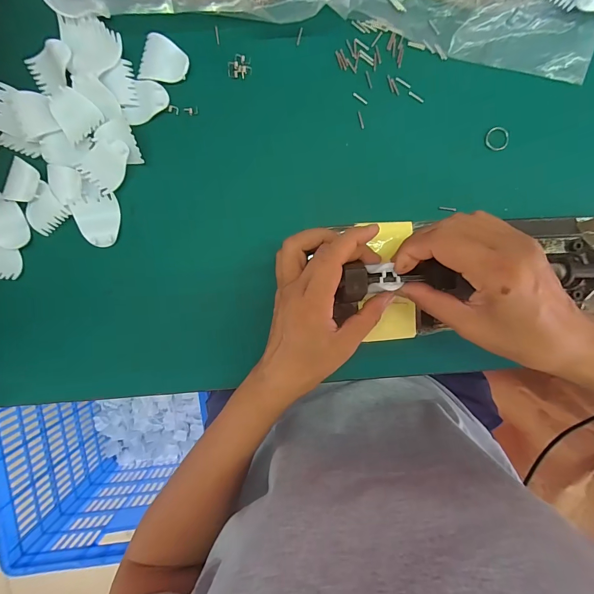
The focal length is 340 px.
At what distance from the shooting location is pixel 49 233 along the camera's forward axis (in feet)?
1.04

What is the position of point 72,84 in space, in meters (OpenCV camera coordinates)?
(-0.195, -0.184, 0.297)

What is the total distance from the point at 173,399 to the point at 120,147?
786 mm

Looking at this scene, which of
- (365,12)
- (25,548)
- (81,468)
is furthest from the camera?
(81,468)

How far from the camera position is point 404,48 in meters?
0.31

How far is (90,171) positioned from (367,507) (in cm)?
34.9

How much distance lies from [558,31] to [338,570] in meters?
0.46

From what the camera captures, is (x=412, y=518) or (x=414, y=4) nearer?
(x=412, y=518)

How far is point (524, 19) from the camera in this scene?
30.1 centimetres

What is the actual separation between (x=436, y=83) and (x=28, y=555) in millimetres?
1071

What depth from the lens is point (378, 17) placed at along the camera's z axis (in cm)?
30.7

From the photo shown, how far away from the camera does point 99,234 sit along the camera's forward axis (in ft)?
1.03

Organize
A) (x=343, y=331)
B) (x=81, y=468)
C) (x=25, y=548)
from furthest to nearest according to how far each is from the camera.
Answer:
(x=81, y=468) → (x=25, y=548) → (x=343, y=331)

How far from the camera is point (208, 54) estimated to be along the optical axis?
0.31m

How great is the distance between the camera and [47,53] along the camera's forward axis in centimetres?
30.3

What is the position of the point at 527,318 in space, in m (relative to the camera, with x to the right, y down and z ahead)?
(0.143, 0.013, 0.212)

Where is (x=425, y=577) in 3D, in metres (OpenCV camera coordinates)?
(0.067, 0.148, 0.180)

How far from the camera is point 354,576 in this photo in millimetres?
185

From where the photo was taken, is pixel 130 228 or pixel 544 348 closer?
pixel 544 348

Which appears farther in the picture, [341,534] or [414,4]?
[414,4]

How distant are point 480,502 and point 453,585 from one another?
0.169 ft

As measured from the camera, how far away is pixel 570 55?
304 millimetres

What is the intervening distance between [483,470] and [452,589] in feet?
0.28
